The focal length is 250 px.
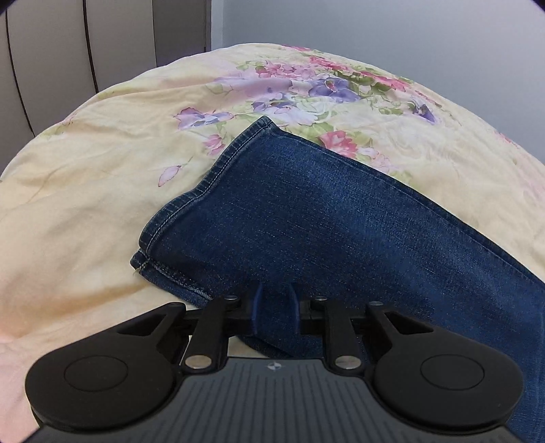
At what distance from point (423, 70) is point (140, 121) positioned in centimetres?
177.1

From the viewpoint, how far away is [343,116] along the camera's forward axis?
1.009ft

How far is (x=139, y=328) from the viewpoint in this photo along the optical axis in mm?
75

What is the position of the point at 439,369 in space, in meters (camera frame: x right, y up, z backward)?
(0.044, -0.038, -0.049)

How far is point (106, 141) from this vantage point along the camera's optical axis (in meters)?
0.224

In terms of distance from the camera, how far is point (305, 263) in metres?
0.154

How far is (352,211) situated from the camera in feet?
0.584

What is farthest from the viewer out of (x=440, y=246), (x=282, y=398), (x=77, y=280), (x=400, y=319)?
(x=440, y=246)

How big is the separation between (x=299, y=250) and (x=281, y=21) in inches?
89.25

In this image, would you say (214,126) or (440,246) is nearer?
(440,246)

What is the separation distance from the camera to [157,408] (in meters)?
0.041

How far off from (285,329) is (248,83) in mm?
348

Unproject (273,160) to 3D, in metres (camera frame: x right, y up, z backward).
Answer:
(0.000, 0.052, -0.190)

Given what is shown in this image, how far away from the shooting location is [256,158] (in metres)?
0.192

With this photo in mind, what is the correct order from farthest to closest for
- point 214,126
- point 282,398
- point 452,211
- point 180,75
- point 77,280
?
point 180,75 → point 214,126 → point 452,211 → point 77,280 → point 282,398

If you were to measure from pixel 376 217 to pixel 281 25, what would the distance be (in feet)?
7.333

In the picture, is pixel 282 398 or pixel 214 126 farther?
pixel 214 126

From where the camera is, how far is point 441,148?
0.968 feet

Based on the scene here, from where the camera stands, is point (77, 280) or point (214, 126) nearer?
point (77, 280)

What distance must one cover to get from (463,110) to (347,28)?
1.424m

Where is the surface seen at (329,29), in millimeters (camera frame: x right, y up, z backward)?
(424, 1494, -1440)

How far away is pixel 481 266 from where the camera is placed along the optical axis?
0.556ft

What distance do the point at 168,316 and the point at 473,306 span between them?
0.210 metres
